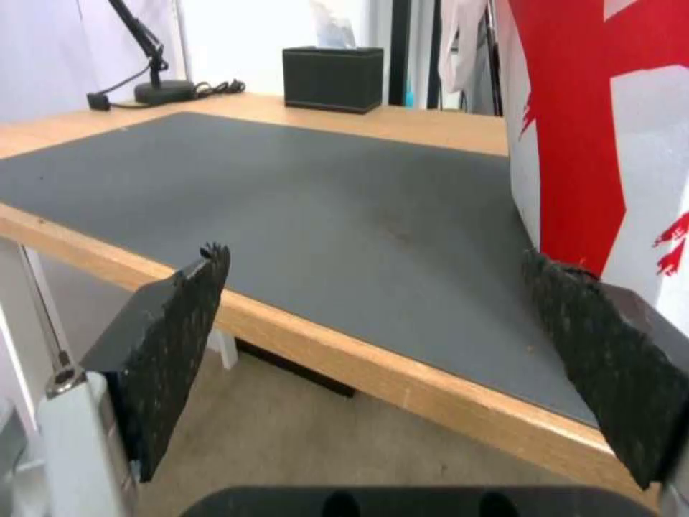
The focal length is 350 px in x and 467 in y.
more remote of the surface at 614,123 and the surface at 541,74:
The surface at 541,74.
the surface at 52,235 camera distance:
14.0 in.
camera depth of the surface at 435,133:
25.1 in.
